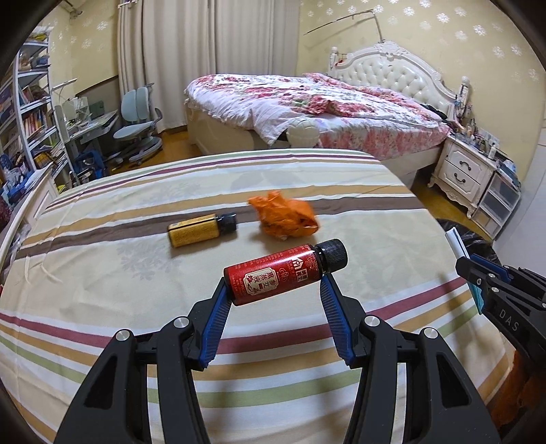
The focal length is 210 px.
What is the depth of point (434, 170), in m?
1.44
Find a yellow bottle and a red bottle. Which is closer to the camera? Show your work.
Yellow bottle: at (201, 231), depth ≈ 19.5 cm
Red bottle: at (275, 276), depth ≈ 10.8 cm
Depths: 10.8 < 19.5
Answer: red bottle
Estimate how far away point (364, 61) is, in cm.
177.1
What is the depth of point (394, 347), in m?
0.06
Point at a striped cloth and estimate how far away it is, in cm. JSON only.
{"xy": [102, 273], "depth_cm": 16.7}
